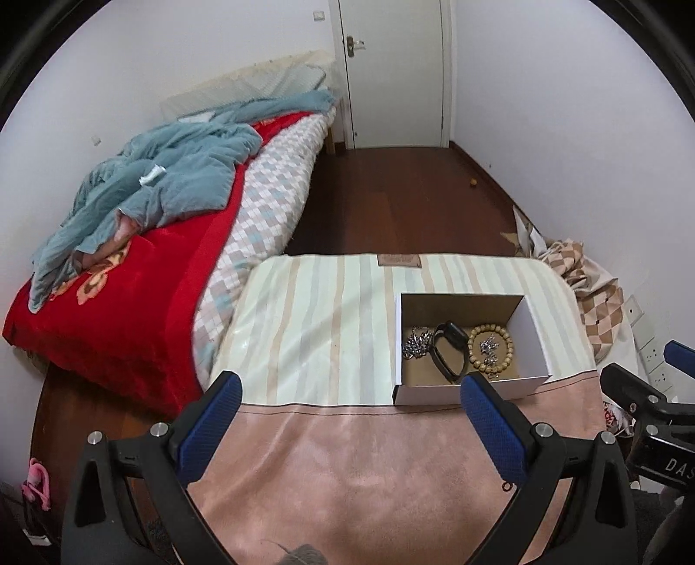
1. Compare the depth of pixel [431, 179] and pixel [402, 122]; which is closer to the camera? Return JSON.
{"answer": "pixel [431, 179]"}
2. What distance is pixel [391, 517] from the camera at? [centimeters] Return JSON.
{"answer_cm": 21}
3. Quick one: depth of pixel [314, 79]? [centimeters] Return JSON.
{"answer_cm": 147}
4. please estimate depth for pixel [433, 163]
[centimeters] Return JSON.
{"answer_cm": 177}
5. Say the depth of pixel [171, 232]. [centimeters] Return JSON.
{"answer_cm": 51}
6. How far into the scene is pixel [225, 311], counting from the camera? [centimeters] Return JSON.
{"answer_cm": 39}
